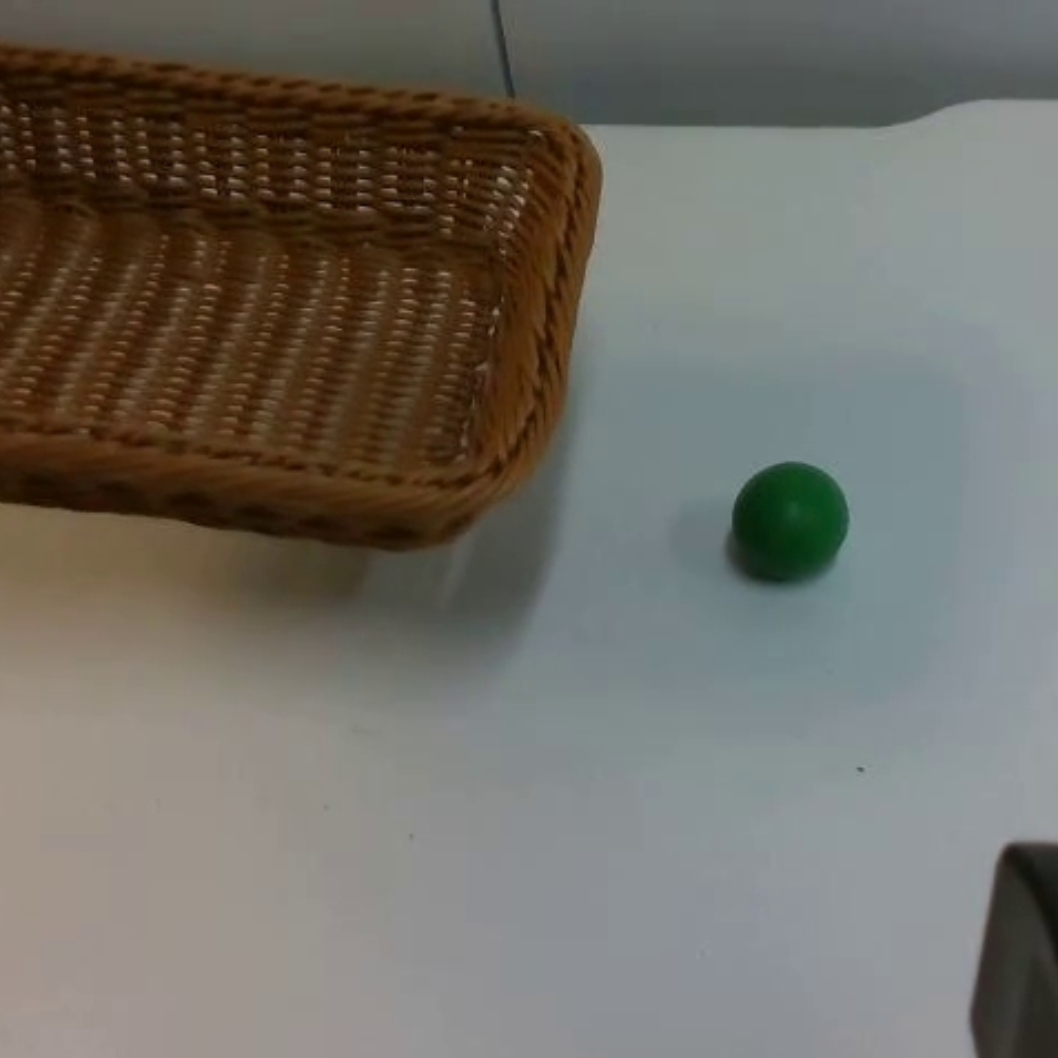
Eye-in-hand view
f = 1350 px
What width must the gripper clear to close on the ball at (790, 520)?
(A) 4.2 cm
(B) 2.4 cm
(C) 7.6 cm
(D) 13.5 cm
A

camera to the ball at (790, 520) distance pls
(A) 88.8 cm
(B) 285.3 cm
(C) 159.2 cm
(D) 49.6 cm
D

Checking: how far is the basket at (198, 480) from my camera right now?
(A) 43.6 cm
(B) 80.6 cm
(C) 149.1 cm
(D) 276.0 cm
A

